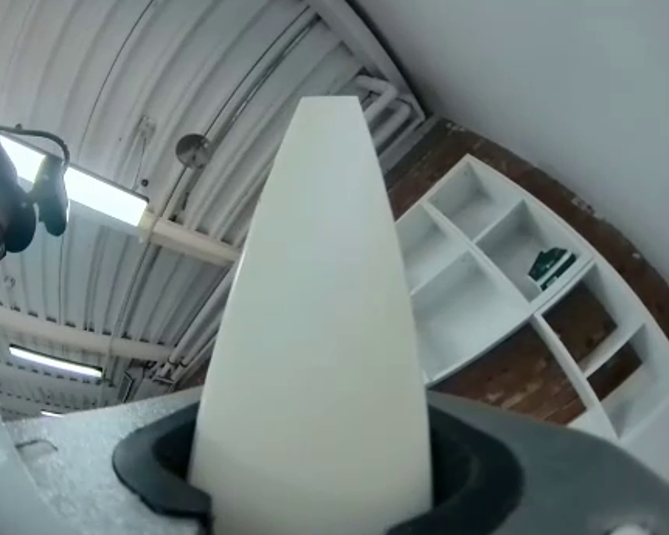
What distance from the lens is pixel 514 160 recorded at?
1.124 metres

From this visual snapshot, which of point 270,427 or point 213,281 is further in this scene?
point 213,281

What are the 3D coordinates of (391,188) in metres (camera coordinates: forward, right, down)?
(1.659, 0.425, -0.578)

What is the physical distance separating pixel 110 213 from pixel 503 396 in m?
2.366

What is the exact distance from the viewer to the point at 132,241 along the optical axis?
1672 millimetres

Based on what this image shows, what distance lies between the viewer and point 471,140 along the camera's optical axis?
4.415 feet

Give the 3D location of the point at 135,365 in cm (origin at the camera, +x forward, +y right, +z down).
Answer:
(286.1, -317.2, 159.8)

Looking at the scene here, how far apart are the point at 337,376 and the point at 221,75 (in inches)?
71.87

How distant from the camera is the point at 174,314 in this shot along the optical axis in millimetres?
2500

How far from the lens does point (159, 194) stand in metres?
1.516

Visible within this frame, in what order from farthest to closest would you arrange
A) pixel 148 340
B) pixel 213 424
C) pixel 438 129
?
pixel 148 340
pixel 438 129
pixel 213 424

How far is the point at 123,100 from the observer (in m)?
0.967

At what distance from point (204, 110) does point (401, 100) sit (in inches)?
52.63

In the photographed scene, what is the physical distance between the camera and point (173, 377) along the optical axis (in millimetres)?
2718

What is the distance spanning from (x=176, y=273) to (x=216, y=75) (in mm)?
1867

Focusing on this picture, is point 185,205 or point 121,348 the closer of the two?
point 185,205

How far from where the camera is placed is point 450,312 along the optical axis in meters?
1.085

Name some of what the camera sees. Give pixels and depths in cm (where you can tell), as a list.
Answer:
- shelf [499, 258]: 99.6 cm
- board [314, 287]
